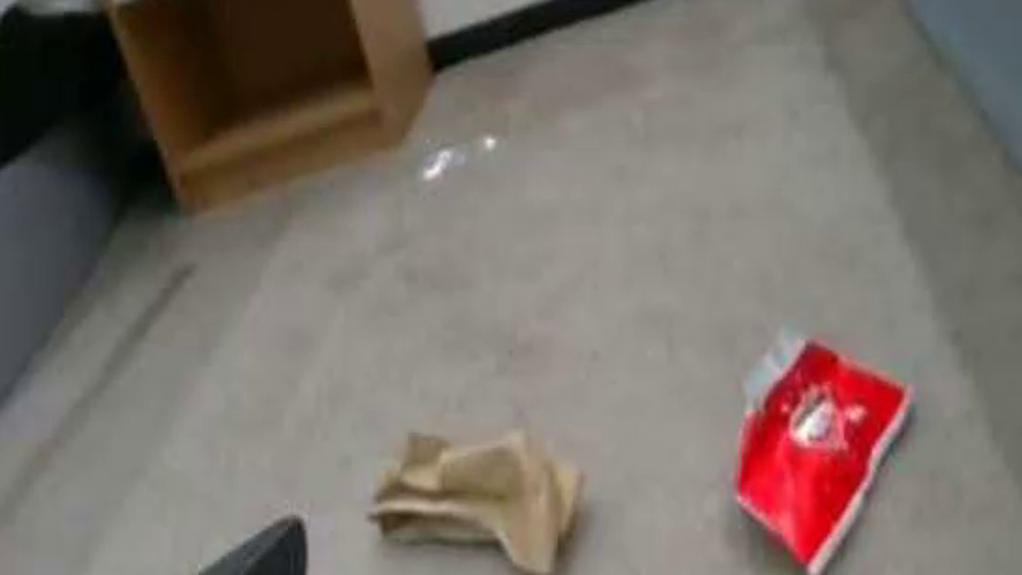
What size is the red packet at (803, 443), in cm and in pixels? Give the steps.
True size ~ 13.5 cm
Opposite edges: (761, 524), (848, 360)
Size in pixels = sqrt((848 - 761)**2 + (524 - 360)**2) = 186 px
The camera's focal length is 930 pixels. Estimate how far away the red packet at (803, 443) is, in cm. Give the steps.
Depth = focal length * true size / size in pixels = 930 * 13.5 / 186 = 67.5 cm
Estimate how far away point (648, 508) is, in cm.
69.9
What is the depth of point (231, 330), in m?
1.17
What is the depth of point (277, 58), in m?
1.76
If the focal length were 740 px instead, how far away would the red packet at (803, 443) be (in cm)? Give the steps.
Depth = focal length * true size / size in pixels = 740 * 13.5 / 186 = 53.7 cm
